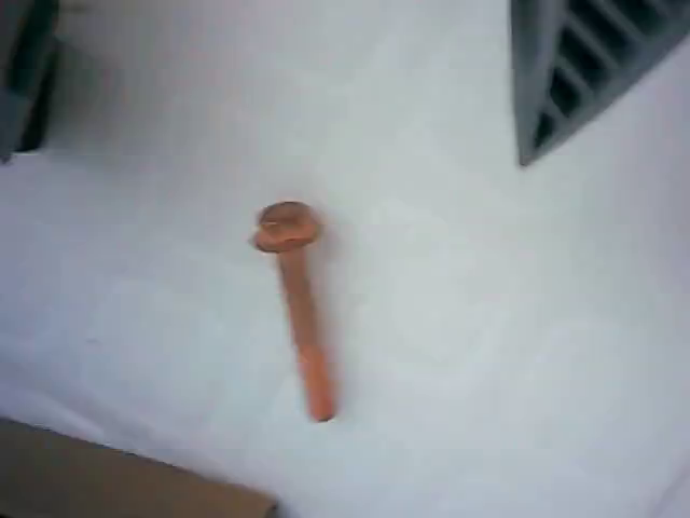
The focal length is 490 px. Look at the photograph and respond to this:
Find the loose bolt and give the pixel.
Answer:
(297, 308)

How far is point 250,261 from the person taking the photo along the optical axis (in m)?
0.49
